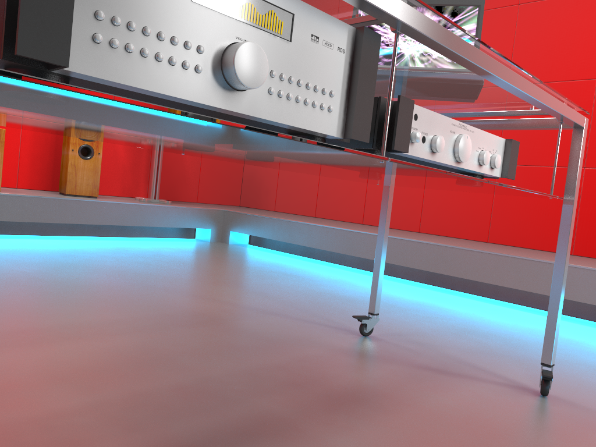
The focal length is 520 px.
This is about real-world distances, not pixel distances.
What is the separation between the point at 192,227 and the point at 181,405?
2.82 meters

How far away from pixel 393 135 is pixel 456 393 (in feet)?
2.43

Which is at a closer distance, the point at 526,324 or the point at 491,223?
the point at 526,324

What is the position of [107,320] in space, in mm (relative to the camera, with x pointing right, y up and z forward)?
(-545, -280, 1480)

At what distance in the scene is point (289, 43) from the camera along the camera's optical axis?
58 cm

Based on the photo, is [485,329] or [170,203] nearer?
[485,329]

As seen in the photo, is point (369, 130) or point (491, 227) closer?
point (369, 130)

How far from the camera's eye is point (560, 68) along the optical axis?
9.94ft

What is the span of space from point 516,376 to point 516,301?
4.24 ft

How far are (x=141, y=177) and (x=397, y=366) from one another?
3372mm

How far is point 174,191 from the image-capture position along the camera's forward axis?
449 centimetres

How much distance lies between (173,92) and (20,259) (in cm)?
215

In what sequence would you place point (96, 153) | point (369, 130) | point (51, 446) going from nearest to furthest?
point (369, 130) → point (51, 446) → point (96, 153)

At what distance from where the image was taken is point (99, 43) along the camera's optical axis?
0.43 meters

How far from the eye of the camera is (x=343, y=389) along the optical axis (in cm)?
115

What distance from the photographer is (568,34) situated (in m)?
3.01

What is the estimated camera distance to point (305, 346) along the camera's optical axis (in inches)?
56.8

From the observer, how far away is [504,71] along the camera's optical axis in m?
0.88

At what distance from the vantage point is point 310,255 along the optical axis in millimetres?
3543

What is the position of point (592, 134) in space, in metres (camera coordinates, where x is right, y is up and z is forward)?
(1.66, 0.50, 2.90)

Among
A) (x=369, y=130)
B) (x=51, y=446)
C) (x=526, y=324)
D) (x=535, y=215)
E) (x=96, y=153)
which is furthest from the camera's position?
(x=96, y=153)

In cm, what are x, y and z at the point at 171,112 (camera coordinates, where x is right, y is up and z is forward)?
(-11, 10, 45)

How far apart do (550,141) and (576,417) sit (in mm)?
2301
